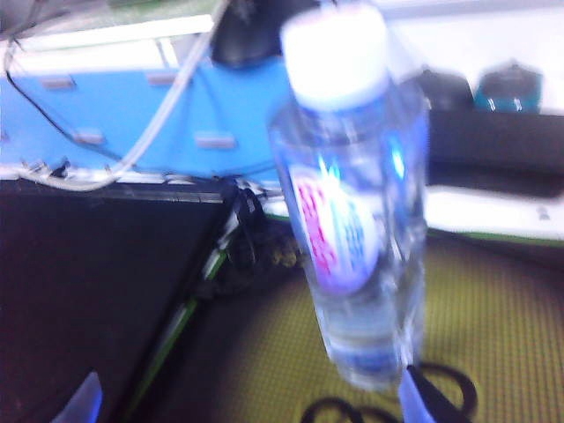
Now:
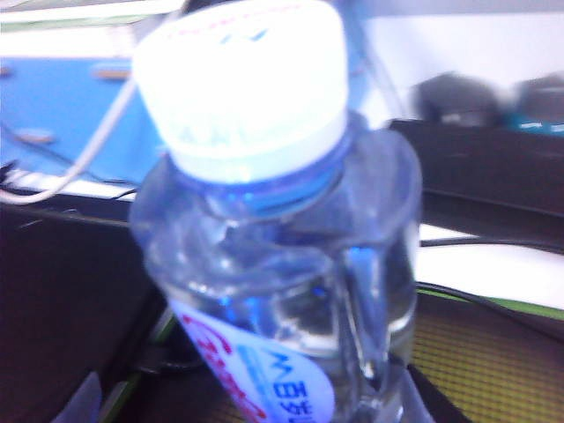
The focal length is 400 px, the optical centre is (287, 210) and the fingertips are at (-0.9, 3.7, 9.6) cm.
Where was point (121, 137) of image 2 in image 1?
[167, 131]
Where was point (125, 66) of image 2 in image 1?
[171, 74]
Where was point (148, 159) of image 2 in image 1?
[190, 150]
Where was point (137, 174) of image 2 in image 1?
[180, 164]
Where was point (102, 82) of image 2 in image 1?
[151, 88]
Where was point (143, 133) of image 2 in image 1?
[186, 127]
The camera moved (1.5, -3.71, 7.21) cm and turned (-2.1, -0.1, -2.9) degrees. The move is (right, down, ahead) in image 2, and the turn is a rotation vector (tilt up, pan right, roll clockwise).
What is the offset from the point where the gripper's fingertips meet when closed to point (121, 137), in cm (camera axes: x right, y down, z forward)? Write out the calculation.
Same point in image 1: (167, 131)
Lens distortion: small
Without the rotation = (167, 131) rotated by (2.1, 0.1, 2.9) degrees = (171, 110)
Parallax in x = 171 - 121 = 50 px
Pixels from centre = 171 - 287 = -116 px
Depth = (focal length * move right - pixels from centre * move ahead) / parallax = (400 * 1.5 - (-116) * 7.21) / 50 = (600 - (-836.36)) / 50 = 1436.36 / 50 = 28.7 cm
Right of the camera = (x - centre x) * depth / focal length = (121 - 287) * 28.7 / 400 = -11.9 cm
Down from the camera = (y - centre y) * depth / focal length = (137 - 210) * 28.7 / 400 = -5.2 cm
Offset = (right, down, depth) - fingertips = (-11.9, -5.2, 28.7) - (-0.9, 3.7, 9.6) = (-11.0, -8.9, 19.1) cm
Is that point where the fingertips would close? no
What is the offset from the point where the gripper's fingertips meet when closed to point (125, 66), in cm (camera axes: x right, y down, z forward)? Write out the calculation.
Same point in image 1: (171, 74)
Lens distortion: small
Without the rotation = (171, 74) rotated by (2.1, 0.1, 2.9) degrees = (178, 52)
Parallax in x = 178 - 125 = 53 px
Pixels from centre = 178 - 287 = -109 px
Depth = (focal length * move right - pixels from centre * move ahead) / parallax = (400 * 1.5 - (-109) * 7.21) / 53 = (600 - (-785.89)) / 53 = 1385.89 / 53 = 26.1 cm
Right of the camera = (x - centre x) * depth / focal length = (125 - 287) * 26.1 / 400 = -10.6 cm
Down from the camera = (y - centre y) * depth / focal length = (66 - 210) * 26.1 / 400 = -9.4 cm
Offset = (right, down, depth) - fingertips = (-10.6, -9.4, 26.1) - (-0.9, 3.7, 9.6) = (-9.7, -13.1, 16.5) cm
Is that point where the fingertips would close? no
